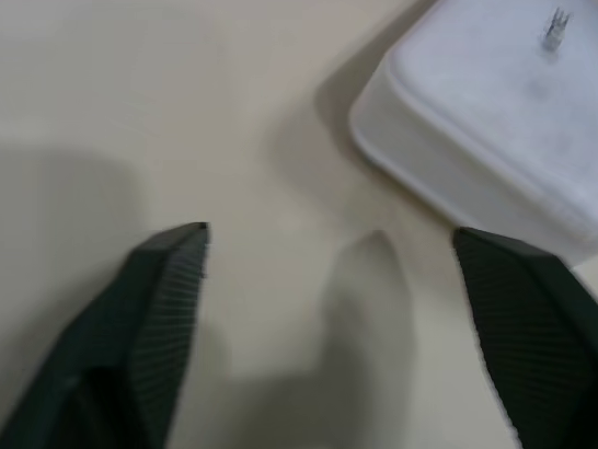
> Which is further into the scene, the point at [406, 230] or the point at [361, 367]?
the point at [406, 230]
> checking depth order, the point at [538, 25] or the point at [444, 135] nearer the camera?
the point at [444, 135]
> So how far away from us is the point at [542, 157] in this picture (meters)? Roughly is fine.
about 0.11 m
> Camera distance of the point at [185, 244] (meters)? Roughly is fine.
about 0.08 m
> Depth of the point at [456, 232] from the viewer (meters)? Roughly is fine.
about 0.10 m
